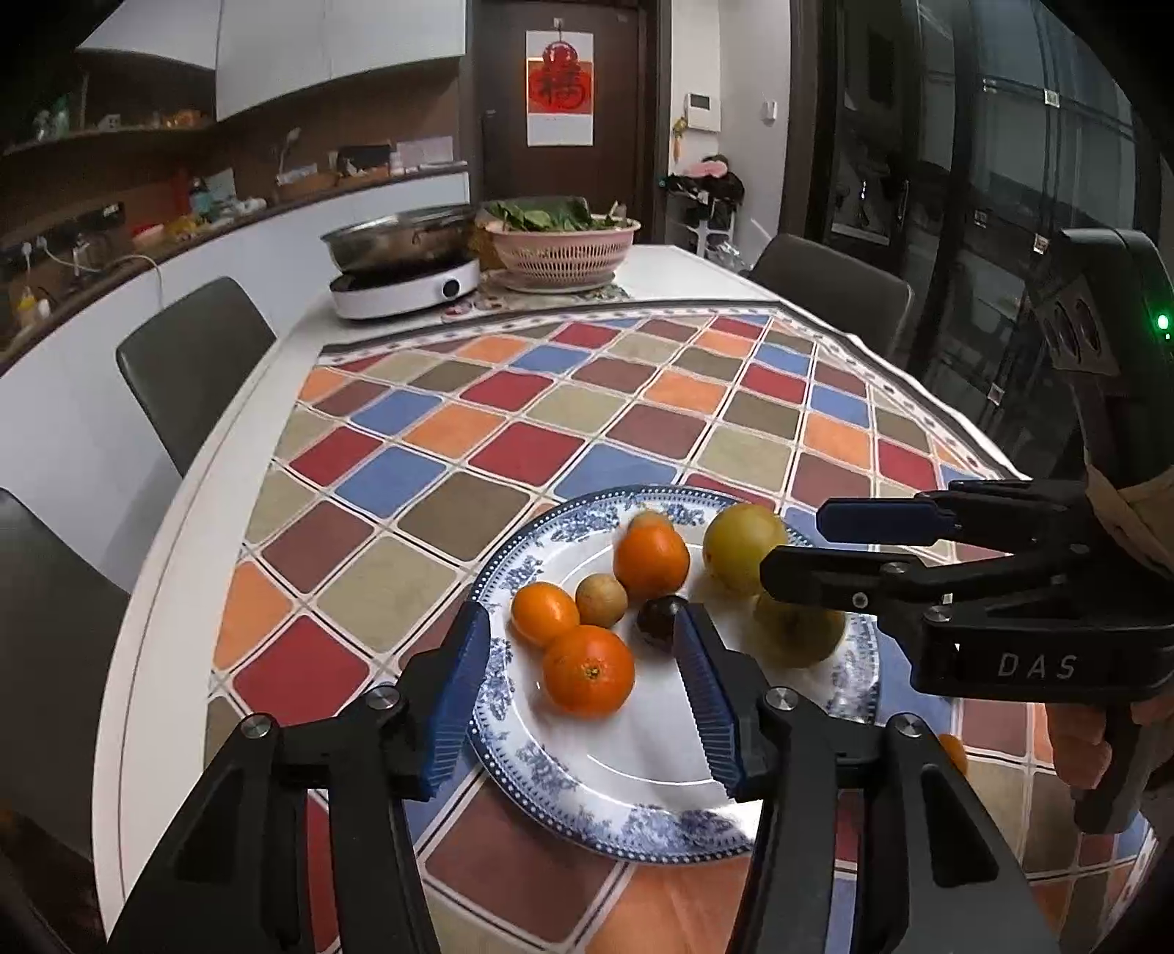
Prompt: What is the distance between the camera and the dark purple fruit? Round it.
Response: 8 in.

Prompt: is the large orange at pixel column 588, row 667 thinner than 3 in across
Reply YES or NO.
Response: YES.

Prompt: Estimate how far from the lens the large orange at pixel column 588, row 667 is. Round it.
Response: 7 in.

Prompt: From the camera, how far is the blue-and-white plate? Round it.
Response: 6 in.

